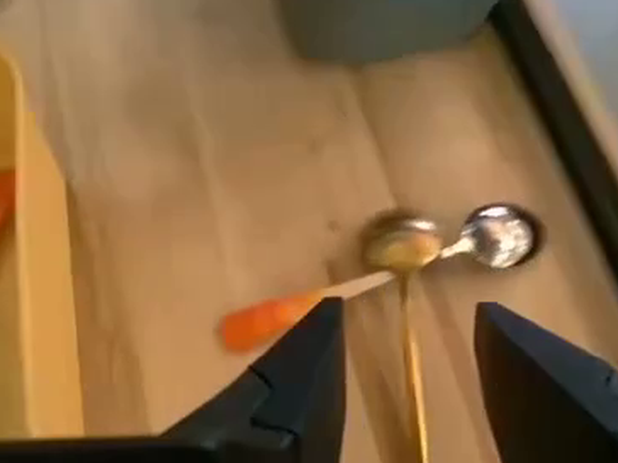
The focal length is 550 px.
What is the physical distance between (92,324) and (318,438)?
20.7 centimetres

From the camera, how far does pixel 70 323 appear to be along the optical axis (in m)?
0.242

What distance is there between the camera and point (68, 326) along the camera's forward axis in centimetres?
23.7

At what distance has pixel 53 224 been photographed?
0.765ft

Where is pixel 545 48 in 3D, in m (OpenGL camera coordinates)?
(0.136, 0.105, -0.299)

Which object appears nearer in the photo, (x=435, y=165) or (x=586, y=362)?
(x=586, y=362)

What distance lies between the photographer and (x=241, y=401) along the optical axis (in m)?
0.065

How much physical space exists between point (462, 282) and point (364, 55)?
129mm

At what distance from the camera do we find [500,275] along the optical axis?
0.870 feet

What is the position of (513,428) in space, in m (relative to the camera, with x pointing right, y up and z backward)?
(0.031, -0.030, -0.080)

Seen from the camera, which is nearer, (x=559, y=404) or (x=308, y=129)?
(x=559, y=404)

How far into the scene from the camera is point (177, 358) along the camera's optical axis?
250 mm

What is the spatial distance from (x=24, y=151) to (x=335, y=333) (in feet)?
0.517

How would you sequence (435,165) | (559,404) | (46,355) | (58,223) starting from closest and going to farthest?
(559,404) < (46,355) < (58,223) < (435,165)

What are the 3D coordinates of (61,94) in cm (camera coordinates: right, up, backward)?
(-12.7, 7.1, -29.8)

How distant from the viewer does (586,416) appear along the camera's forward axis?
0.195ft

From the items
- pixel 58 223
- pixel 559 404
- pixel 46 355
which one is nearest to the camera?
pixel 559 404

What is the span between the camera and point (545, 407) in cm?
6.9

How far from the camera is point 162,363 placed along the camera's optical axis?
249 millimetres

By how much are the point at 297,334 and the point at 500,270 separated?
206mm

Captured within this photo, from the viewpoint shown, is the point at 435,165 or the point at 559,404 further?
the point at 435,165

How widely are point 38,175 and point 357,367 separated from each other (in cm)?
15.1

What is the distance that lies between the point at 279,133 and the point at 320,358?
22.8 centimetres
